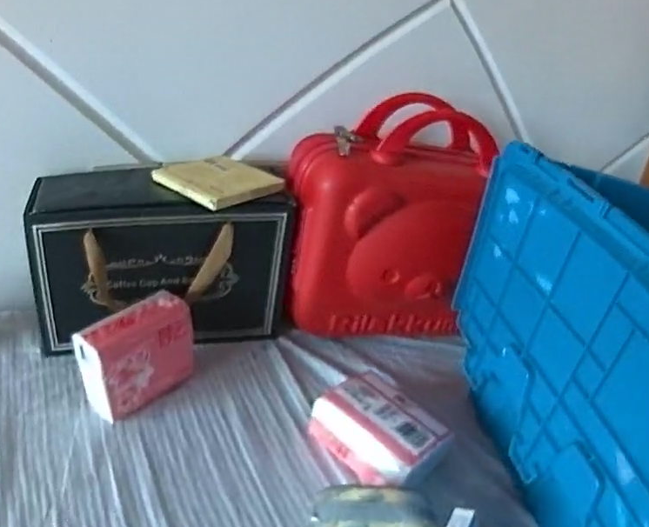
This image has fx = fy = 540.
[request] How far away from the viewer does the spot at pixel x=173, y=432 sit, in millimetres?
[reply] Estimated at 499 millimetres.
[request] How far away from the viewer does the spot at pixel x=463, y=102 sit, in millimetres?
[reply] Estimated at 726 millimetres.
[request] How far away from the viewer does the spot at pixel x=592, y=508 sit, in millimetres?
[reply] Estimated at 335 millimetres.
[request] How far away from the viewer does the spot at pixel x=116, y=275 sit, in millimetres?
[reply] Estimated at 541 millimetres.
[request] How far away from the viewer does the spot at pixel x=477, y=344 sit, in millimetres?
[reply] Estimated at 527 millimetres.
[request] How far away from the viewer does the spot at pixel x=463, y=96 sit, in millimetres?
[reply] Estimated at 721 millimetres.
